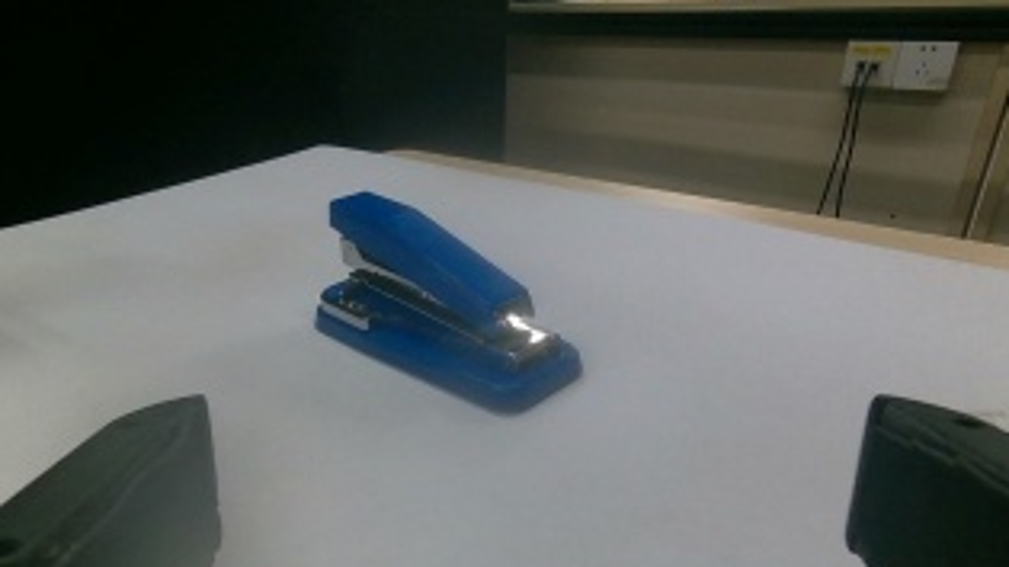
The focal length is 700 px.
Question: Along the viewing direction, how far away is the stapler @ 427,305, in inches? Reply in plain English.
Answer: That's 12.0 inches.

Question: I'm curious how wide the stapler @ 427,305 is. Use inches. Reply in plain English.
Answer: Close to 2.3 inches.

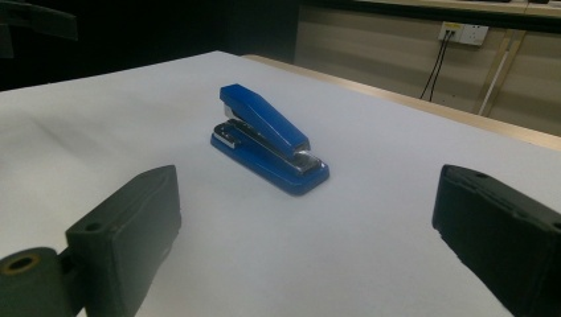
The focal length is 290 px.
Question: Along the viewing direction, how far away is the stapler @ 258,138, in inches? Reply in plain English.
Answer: That's 11.0 inches.

